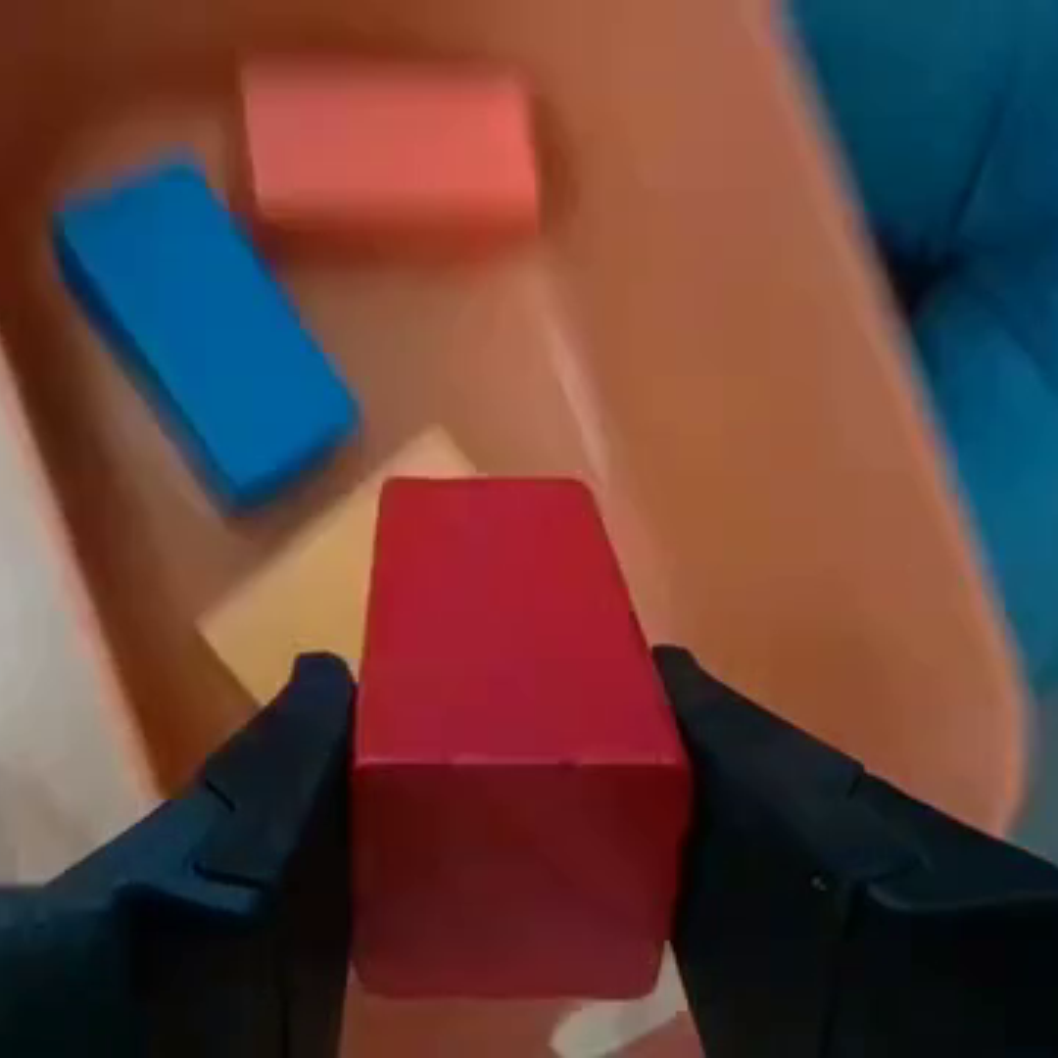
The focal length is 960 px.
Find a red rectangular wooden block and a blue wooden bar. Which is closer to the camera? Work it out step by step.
Red rectangular wooden block: at (509, 706), depth ≈ 8.4 cm
Blue wooden bar: at (204, 327), depth ≈ 17.3 cm
Compare the depths: 8.4 < 17.3
Closer to the camera: red rectangular wooden block
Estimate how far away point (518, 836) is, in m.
0.081
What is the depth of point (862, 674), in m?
0.178
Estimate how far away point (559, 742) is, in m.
0.080
